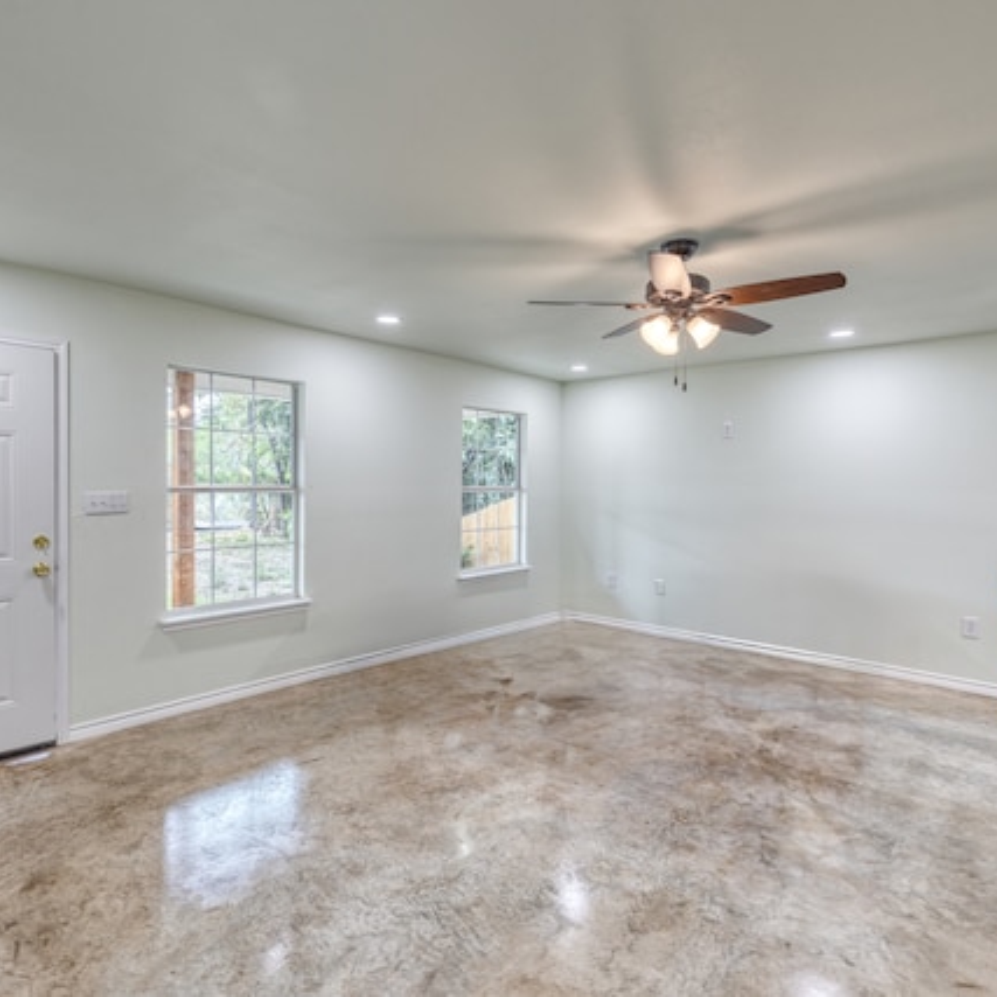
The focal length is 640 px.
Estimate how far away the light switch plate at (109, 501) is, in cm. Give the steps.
Edges: (83, 503), (130, 502)
Real size ≈ 25.4 cm
Size in pixels = √((130 − 83)² + (503 − 502)²) = 47 px
Distance = focal length × real size / size in pixels = 640 × 25.4 / 47 = 345.9 cm
